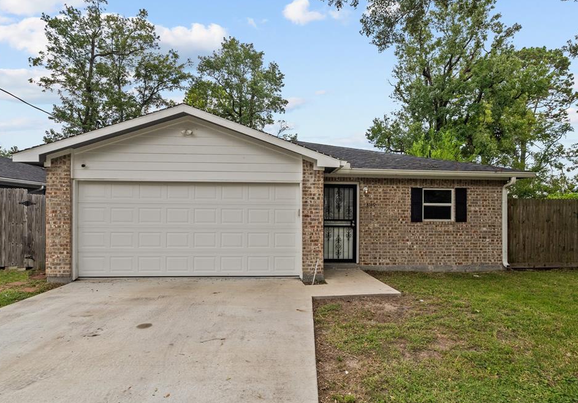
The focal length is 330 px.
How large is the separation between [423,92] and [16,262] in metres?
22.1

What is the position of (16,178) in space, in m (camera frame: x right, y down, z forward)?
(-9.87, -0.84, 12.13)

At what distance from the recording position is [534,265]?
888cm

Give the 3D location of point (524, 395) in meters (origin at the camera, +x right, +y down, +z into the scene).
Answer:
(2.08, 1.72, 2.83)

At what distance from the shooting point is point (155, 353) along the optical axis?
3.63 m

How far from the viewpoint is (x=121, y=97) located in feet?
70.7

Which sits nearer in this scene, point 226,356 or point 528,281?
point 226,356

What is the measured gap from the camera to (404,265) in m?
8.45

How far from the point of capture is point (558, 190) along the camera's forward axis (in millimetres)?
25250

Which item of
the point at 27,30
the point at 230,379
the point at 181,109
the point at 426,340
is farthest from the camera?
the point at 27,30

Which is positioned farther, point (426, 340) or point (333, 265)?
point (333, 265)

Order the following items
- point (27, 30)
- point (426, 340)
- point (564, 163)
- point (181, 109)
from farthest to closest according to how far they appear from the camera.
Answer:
point (564, 163) → point (27, 30) → point (181, 109) → point (426, 340)

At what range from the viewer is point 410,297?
592 centimetres

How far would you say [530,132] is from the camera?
73.8 ft

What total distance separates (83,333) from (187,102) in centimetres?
2496

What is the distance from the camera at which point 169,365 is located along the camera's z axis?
3364 millimetres

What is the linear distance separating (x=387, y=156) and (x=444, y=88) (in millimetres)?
13547

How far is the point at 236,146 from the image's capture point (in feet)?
23.0

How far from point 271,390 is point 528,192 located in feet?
82.5

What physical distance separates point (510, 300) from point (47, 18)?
2641cm

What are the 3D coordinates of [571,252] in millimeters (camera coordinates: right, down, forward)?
(7910, 1427, 8991)

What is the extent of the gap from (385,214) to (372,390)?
5.94 m
